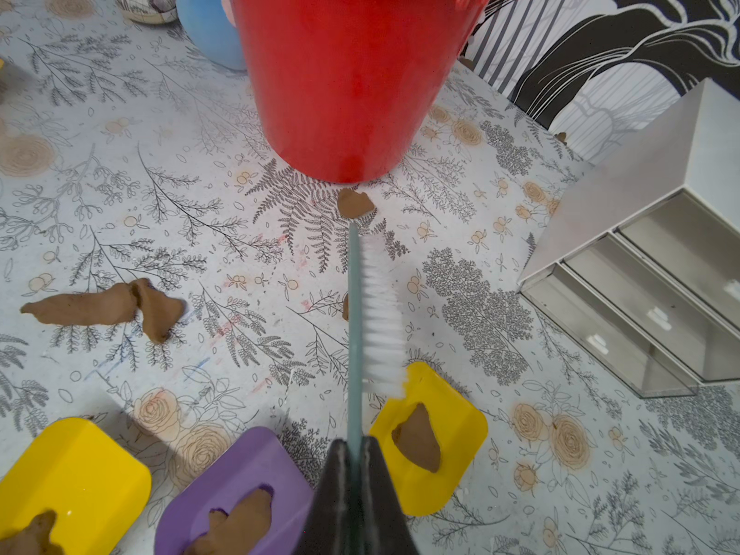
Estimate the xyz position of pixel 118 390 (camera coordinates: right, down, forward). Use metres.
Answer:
(-0.166, 0.069, 0.196)

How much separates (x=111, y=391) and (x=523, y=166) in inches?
18.33

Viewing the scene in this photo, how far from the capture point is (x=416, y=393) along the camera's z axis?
9.36 inches

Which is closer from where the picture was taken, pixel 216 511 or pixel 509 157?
pixel 216 511

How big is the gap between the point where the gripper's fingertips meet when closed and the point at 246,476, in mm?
135

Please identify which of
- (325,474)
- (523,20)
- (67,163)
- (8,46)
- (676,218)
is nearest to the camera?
(325,474)

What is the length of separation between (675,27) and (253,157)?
0.479 m

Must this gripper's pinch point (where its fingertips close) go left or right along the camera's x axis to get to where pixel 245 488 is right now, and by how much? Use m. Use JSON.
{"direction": "left", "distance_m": 0.072}

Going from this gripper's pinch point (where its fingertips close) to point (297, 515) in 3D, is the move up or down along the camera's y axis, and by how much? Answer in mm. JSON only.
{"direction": "down", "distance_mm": 84}

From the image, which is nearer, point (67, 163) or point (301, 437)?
point (301, 437)

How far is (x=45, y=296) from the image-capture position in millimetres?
202

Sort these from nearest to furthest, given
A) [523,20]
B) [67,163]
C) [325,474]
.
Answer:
[325,474] → [67,163] → [523,20]

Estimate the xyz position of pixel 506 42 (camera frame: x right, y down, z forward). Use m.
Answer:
(0.191, -0.309, 0.449)

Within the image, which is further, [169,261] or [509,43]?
[509,43]

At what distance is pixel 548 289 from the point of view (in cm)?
29.9

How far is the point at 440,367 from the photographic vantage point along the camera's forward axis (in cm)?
26.8

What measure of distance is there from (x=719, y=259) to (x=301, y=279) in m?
0.292

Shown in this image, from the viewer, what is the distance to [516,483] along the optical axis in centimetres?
25.0

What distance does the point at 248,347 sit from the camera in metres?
0.229

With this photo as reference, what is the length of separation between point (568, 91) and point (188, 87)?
0.482m

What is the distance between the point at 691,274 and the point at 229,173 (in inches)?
14.63

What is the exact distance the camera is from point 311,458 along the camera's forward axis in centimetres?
21.4

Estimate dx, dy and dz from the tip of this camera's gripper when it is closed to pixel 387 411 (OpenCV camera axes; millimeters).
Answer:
(16, 40, 131)

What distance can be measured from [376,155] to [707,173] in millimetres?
224

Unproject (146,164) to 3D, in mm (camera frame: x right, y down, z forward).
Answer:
(-195, -91, 260)

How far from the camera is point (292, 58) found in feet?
0.612

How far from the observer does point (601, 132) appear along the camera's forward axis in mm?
455
